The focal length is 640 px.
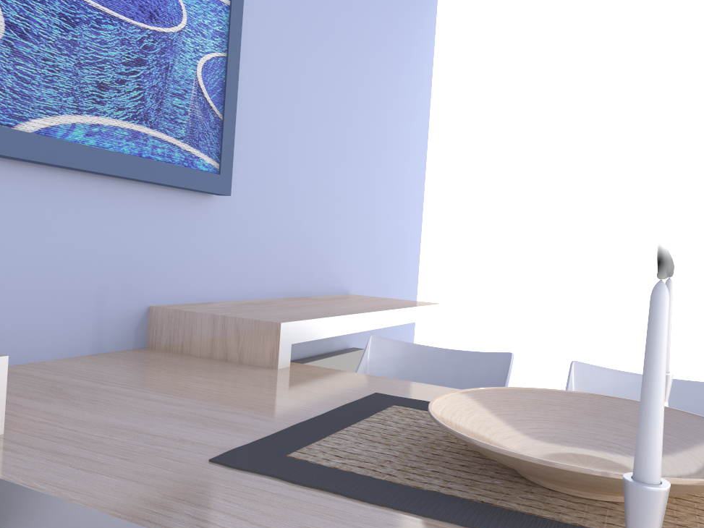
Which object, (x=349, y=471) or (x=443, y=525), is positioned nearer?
(x=443, y=525)

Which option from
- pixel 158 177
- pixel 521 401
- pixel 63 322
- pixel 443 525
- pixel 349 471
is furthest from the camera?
pixel 158 177

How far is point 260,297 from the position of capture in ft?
7.84

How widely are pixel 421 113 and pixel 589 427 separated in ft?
9.24

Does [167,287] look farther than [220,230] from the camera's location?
No

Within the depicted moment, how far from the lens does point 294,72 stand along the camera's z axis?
2491 millimetres

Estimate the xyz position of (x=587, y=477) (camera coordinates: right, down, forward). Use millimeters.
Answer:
(279, 254, 761)

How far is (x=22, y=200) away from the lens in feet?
4.95

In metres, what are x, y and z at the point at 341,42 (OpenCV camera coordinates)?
(-0.05, -0.97, 2.80)

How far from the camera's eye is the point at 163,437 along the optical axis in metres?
1.03

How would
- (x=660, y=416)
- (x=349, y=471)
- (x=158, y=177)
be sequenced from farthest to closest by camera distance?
(x=158, y=177)
(x=349, y=471)
(x=660, y=416)

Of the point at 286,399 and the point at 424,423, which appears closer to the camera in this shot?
the point at 424,423

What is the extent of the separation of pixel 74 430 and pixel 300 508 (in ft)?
1.52

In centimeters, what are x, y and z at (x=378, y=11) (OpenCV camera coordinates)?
(13, -123, 311)

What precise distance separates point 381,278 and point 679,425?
232 cm

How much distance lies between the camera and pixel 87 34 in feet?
5.09

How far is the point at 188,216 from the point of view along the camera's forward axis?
201cm

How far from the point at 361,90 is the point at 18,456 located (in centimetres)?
242

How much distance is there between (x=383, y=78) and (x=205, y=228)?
1.53 m

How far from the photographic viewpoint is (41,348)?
158cm

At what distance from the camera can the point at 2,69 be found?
4.49 feet

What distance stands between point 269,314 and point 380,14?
190 centimetres

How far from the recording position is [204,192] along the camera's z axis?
199cm
